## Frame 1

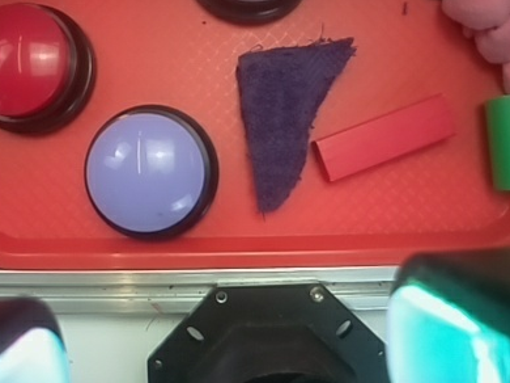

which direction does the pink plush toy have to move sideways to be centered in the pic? left
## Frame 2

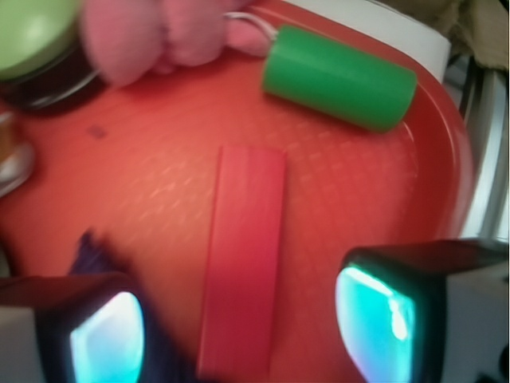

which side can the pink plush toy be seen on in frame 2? left
